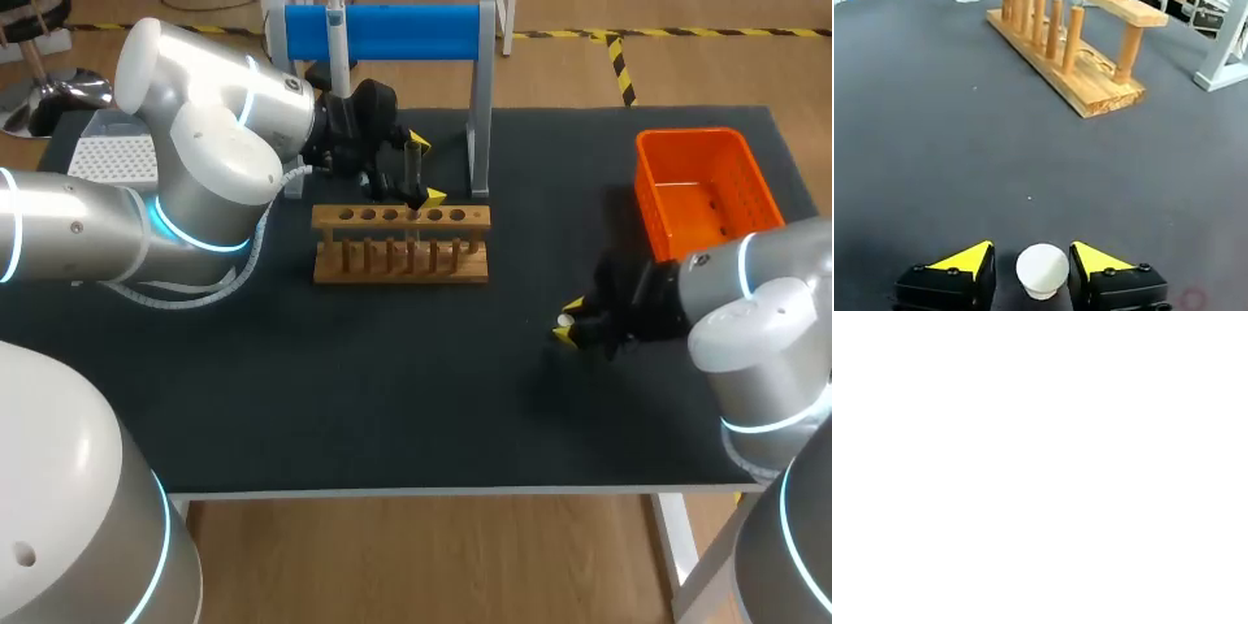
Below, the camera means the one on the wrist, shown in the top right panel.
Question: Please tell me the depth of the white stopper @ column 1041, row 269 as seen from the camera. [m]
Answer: 0.102

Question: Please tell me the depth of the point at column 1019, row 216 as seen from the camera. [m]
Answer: 0.148

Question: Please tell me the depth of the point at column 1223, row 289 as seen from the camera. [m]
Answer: 0.118

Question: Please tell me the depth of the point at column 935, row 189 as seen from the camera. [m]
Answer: 0.154

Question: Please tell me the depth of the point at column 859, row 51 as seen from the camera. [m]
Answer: 0.276

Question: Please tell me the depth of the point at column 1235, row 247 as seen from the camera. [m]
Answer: 0.136

